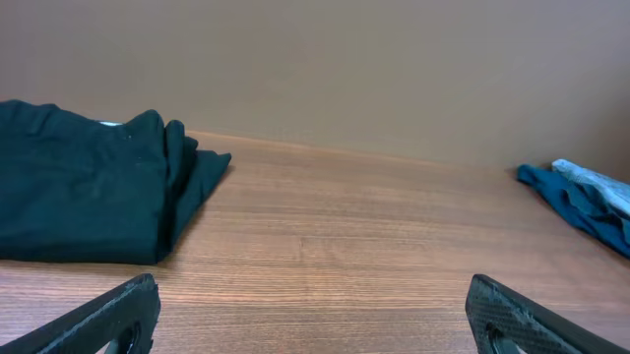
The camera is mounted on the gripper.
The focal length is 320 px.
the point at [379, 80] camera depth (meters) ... 0.589
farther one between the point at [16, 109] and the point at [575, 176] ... point at [575, 176]
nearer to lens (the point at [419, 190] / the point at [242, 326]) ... point at [242, 326]
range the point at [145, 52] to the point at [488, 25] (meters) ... 0.590
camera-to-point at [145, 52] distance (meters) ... 0.508
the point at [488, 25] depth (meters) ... 0.566
